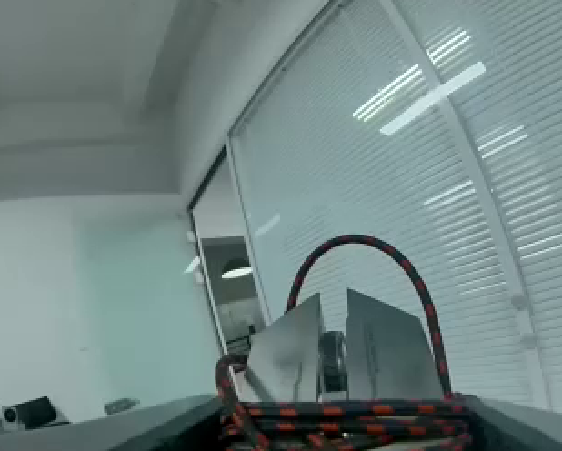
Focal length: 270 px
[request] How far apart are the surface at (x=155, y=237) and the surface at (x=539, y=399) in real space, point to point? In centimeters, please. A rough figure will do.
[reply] 264
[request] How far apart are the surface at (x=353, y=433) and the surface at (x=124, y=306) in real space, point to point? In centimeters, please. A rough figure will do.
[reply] 242
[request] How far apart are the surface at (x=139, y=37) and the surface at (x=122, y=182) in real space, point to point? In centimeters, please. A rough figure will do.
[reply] 127
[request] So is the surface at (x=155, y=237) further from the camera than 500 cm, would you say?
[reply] No
